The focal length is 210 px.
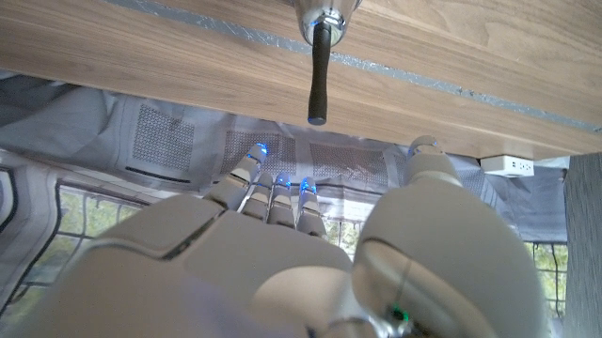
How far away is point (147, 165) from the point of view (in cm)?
43.7

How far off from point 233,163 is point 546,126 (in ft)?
2.185

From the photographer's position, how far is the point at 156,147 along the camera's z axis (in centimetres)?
44.8

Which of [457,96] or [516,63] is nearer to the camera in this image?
[516,63]

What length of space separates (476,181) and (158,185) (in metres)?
0.897

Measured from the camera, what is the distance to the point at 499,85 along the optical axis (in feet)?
1.040

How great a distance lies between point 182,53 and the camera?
30.0 cm

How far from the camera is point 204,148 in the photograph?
0.475 m

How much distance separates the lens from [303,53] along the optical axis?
0.280 m

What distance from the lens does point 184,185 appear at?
447mm

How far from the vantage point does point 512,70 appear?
0.285 meters

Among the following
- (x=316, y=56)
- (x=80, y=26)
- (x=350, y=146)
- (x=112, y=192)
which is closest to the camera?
(x=316, y=56)

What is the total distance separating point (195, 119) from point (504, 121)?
66.2 centimetres

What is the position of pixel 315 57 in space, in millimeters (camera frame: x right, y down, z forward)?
(9, -92, 174)

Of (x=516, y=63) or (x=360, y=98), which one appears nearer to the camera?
(x=516, y=63)

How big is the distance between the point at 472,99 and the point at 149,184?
0.633 metres

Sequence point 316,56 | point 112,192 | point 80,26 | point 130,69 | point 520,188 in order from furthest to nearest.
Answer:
point 520,188 → point 112,192 → point 130,69 → point 80,26 → point 316,56

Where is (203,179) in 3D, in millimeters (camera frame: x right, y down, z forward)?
(-219, 7, 452)

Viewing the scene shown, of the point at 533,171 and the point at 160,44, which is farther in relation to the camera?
the point at 533,171

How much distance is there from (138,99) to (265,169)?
0.295 m

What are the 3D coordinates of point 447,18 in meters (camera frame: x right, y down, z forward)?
(0.147, -0.151, 0.216)

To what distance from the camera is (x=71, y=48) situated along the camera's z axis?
30.6 centimetres

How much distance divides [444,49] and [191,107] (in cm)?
48.0
